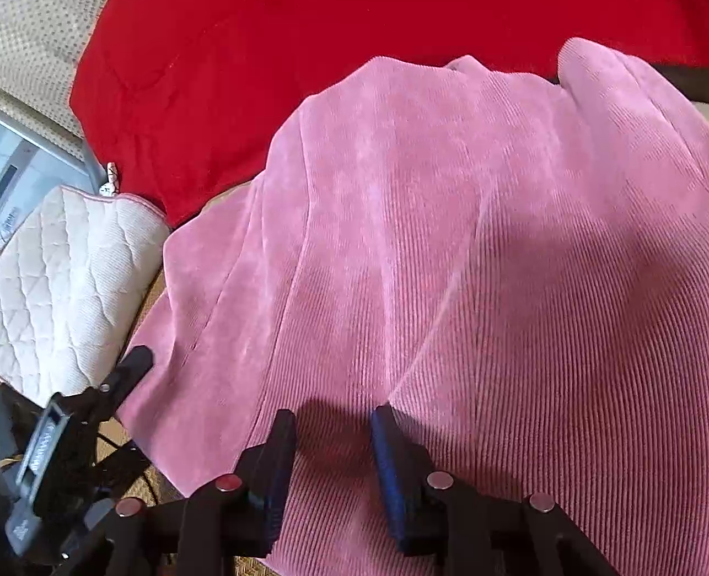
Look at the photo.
I'd like the distance from the camera to the surface at 199,63. (Unit: meters) Tell me briefly.
0.388m.
I'd like the distance from the camera to the garment at 518,270. (Unit: meters) Tell me briefly.
0.123m.
I'd like the distance from the camera to the white quilted cushion at 61,282. (Unit: meters) Tell me briefly.
0.525m.
I'd like the distance from the camera to the surface at 488,167. (Unit: meters) Tell me briefly.
0.146m.
I'd like the distance from the camera to the surface at 179,264. (Unit: meters) Tell me briefly.
0.228m.
